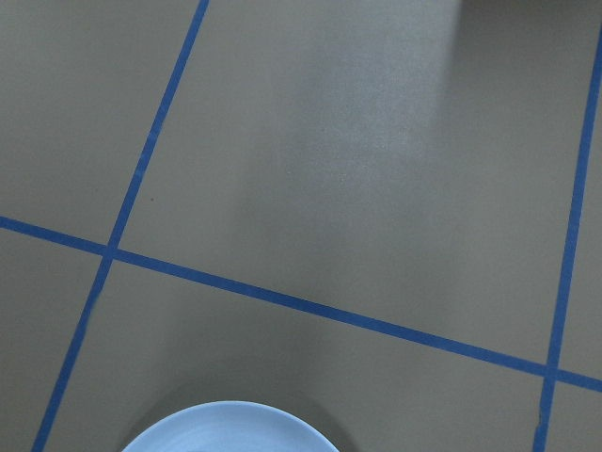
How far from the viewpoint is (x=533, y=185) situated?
40.7 centimetres

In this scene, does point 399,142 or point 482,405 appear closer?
point 482,405

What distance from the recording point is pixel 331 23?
1.443 feet

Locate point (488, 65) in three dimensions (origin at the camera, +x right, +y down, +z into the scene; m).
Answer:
(0.187, -0.158, 0.432)

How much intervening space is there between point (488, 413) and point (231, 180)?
0.996ft

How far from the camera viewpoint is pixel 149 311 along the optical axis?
382mm

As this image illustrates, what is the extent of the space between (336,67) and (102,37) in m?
0.236

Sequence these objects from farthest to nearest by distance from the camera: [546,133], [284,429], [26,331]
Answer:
[546,133] > [26,331] > [284,429]

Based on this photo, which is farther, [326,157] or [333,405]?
[326,157]

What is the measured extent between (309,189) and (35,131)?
0.269m

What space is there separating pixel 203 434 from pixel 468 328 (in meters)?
0.242

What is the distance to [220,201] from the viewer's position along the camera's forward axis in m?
0.402

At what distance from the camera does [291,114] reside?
1.376 feet

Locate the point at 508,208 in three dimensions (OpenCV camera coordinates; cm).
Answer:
(19.2, -1.5, 40.2)

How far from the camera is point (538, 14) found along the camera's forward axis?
1.457 feet

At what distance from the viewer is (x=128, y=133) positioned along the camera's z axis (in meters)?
0.414

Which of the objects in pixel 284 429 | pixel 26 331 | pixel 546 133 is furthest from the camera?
pixel 546 133

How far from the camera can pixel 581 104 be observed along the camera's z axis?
0.424 m

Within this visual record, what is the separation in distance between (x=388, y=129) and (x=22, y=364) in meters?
0.390

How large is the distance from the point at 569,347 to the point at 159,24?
0.490 metres

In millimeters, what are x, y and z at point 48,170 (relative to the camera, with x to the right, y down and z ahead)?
(-237, -50, 406)

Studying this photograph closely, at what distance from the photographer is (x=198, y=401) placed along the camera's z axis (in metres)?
0.368
